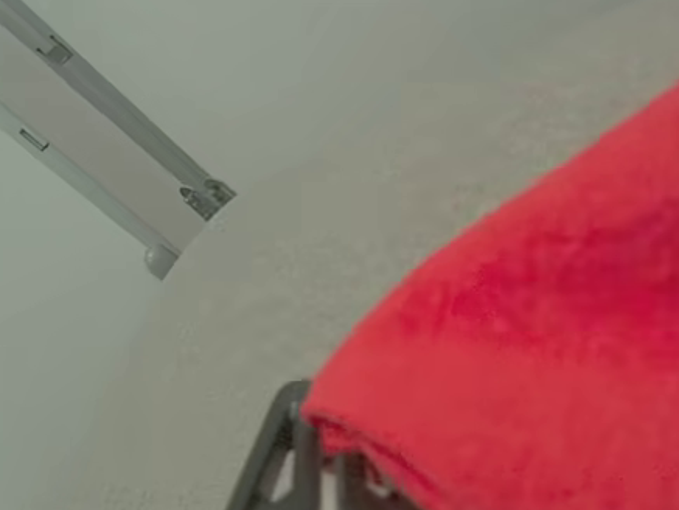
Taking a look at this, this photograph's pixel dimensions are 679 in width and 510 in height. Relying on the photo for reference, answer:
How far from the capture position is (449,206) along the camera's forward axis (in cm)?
37.9

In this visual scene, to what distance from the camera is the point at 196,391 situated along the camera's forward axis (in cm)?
42.1

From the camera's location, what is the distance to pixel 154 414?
1.465ft

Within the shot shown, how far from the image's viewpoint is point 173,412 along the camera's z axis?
16.83 inches

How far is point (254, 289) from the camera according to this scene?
473mm

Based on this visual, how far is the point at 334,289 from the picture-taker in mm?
394

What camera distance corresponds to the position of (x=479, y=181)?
0.376 m

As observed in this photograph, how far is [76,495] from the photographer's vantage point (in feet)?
1.493

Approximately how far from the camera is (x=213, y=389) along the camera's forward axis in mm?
408
